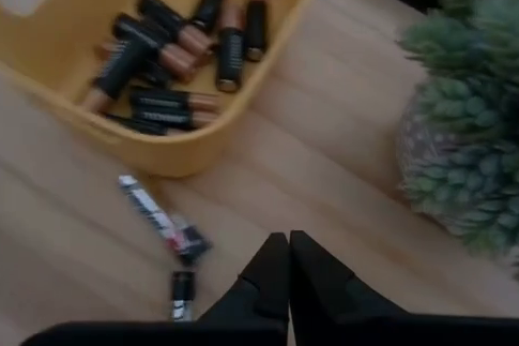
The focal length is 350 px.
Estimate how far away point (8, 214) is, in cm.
15.2
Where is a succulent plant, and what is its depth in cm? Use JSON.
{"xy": [498, 45], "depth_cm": 9.2}
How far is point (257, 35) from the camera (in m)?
0.184
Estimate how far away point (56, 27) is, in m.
0.156
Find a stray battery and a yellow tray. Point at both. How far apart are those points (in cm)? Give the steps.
Stray battery: at (186, 242), depth ≈ 14.9 cm
Yellow tray: at (36, 45), depth ≈ 15.0 cm
Offset across the image ≈ 10.8 cm
Depth offset = 15.0 - 14.9 = 0.1 cm
Straight-line distance = √(offset across the image² + depth offset²) = √(10.8² + 0.1²) = 10.8 cm
